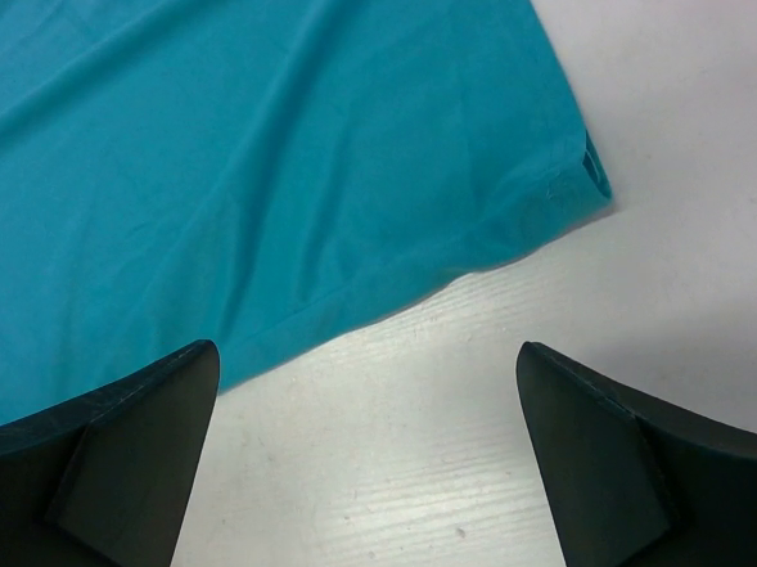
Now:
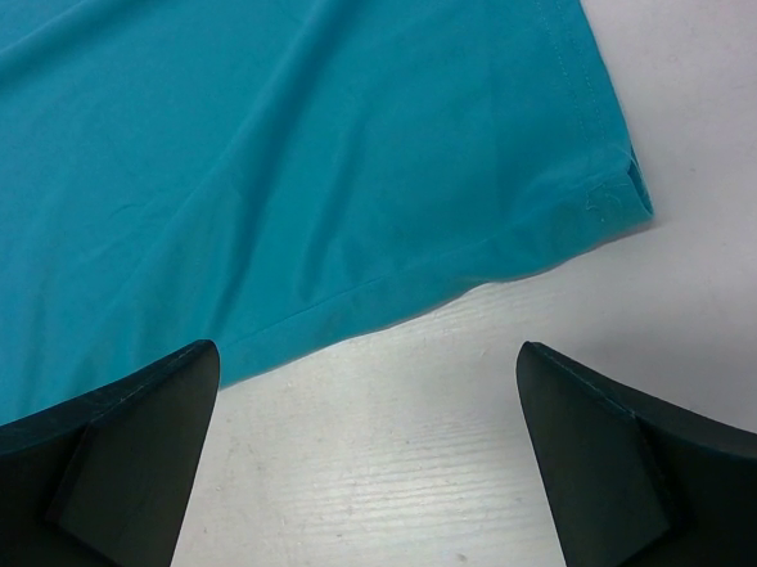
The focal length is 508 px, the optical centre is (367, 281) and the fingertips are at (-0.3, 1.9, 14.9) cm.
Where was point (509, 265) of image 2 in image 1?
[486, 256]
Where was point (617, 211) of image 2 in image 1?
[575, 198]
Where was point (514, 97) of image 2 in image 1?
[482, 102]
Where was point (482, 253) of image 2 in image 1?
[461, 246]
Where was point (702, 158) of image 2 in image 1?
[654, 146]
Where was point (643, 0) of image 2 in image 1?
[592, 8]
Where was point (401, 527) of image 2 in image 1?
[403, 506]
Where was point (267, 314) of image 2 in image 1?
[271, 314]
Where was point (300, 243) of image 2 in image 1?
[297, 247]
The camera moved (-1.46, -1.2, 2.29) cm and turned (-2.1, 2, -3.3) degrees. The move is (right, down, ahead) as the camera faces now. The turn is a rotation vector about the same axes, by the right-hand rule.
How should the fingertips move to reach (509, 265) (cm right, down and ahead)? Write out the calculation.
In image 1: (486, 256)
Lens distortion: small
Without the rotation = (486, 256) rotated by (2.1, -2, 3.3) degrees = (469, 244)
Disparity in x = 469 - 509 = -40 px
Pixels from centre = 469 - 367 = 102 px
Depth = (focal length * move right - pixels from centre * move ahead) / disparity = (508 * (-1.46) - 102 * 2.29) / (-40) = (-741.68 - 233.58) / (-40) = -975.26 / (-40) = 24.4 cm
Right of the camera = (x - centre x) * depth / focal length = (509 - 367) * 24.4 / 508 = 6.8 cm
Down from the camera = (y - centre y) * depth / focal length = (265 - 281) * 24.4 / 508 = -0.8 cm
From the fingertips = (right, down, depth) - fingertips = (6.8, -0.8, 24.4) - (-0.3, 1.9, 14.9) = (7.1, -2.7, 9.5) cm
If I closed now, would that point be between the fingertips? no
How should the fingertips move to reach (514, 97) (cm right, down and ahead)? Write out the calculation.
In image 1: (482, 102)
Lens distortion: small
Without the rotation = (482, 102) rotated by (2.1, -2, 3.3) degrees = (476, 89)
Disparity in x = 476 - 514 = -38 px
Pixels from centre = 476 - 367 = 109 px
Depth = (focal length * move right - pixels from centre * move ahead) / disparity = (508 * (-1.46) - 109 * 2.29) / (-38) = (-741.68 - 249.61) / (-38) = -991.29 / (-38) = 26.1 cm
Right of the camera = (x - centre x) * depth / focal length = (514 - 367) * 26.1 / 508 = 7.6 cm
Down from the camera = (y - centre y) * depth / focal length = (97 - 281) * 26.1 / 508 = -9.5 cm
From the fingertips = (right, down, depth) - fingertips = (7.6, -9.5, 26.1) - (-0.3, 1.9, 14.9) = (7.9, -11.4, 11.2) cm
If I closed now, would that point be between the fingertips? no
